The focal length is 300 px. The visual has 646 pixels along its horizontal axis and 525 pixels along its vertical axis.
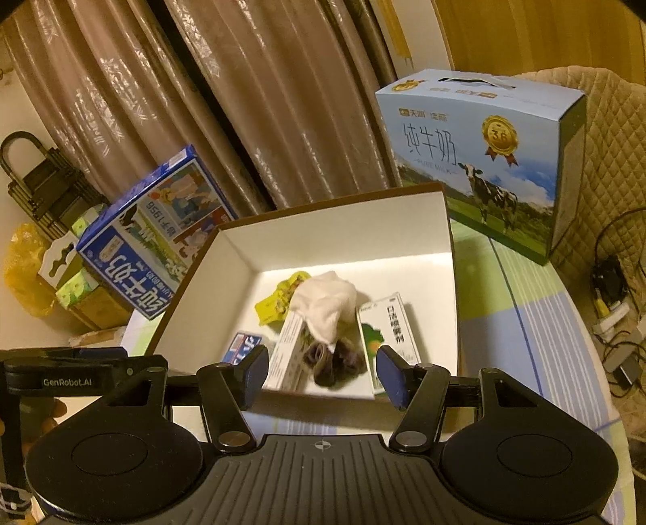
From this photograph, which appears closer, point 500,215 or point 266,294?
point 500,215

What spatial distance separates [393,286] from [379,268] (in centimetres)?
4.0

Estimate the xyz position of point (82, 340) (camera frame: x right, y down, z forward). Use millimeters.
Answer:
(-1274, 319, 1207)

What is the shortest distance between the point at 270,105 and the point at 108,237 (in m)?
1.051

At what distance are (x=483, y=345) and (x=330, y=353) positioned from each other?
0.565ft

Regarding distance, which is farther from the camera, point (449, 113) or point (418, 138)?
point (418, 138)

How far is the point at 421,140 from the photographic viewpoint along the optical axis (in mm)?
374

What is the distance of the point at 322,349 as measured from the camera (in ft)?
1.045

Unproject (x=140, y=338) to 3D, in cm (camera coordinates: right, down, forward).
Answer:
(-37.9, 12.1, 54.0)

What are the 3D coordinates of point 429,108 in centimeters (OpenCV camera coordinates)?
(13.3, -21.5, 31.7)

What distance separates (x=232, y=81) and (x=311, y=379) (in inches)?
50.78

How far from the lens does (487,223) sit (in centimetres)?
37.2

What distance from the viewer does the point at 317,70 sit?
3.545ft

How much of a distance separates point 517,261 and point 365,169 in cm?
116.9

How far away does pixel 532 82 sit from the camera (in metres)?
0.245

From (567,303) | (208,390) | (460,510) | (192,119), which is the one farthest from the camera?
(192,119)

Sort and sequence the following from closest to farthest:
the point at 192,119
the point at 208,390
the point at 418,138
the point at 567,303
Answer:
the point at 208,390 < the point at 567,303 < the point at 418,138 < the point at 192,119

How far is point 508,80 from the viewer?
26.5 cm

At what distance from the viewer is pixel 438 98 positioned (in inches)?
11.58

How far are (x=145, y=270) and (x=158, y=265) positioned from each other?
0.089 ft

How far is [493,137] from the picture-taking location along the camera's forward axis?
26.7 centimetres

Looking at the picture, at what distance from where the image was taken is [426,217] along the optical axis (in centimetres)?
35.7

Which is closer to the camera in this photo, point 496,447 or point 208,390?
point 496,447
